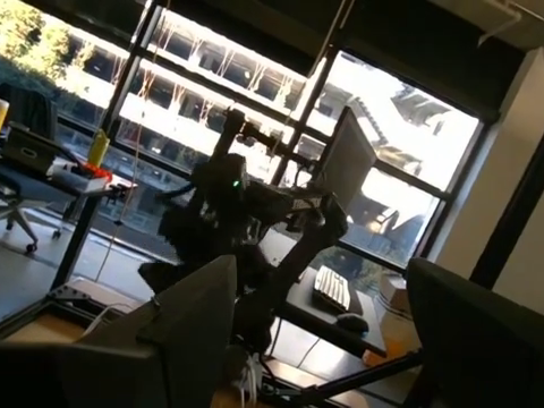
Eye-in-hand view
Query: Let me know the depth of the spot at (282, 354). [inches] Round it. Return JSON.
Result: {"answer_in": 39}
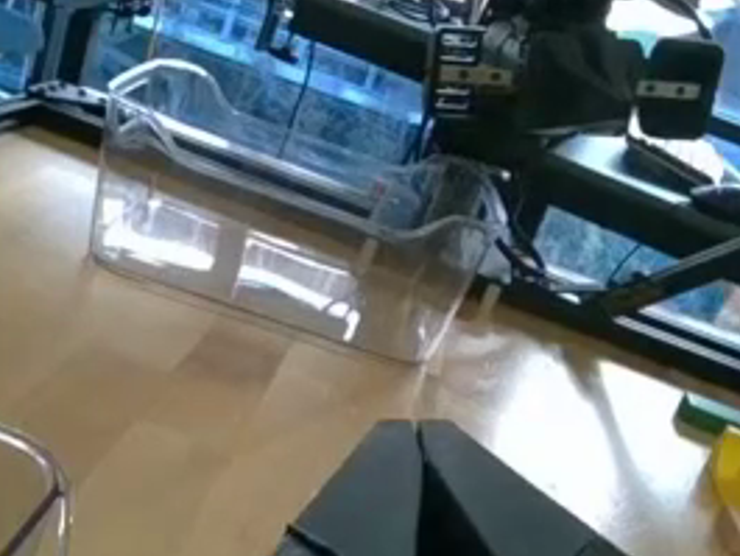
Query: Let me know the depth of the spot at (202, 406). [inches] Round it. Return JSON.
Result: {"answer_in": 18}
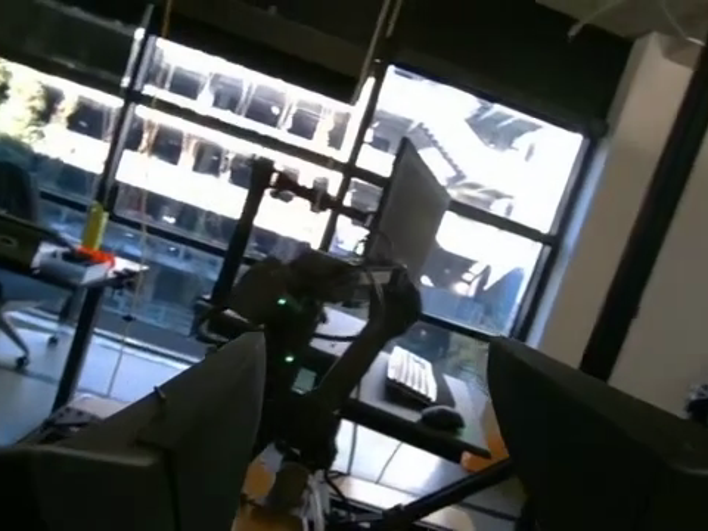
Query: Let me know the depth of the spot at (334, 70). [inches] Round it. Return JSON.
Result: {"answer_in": 128}
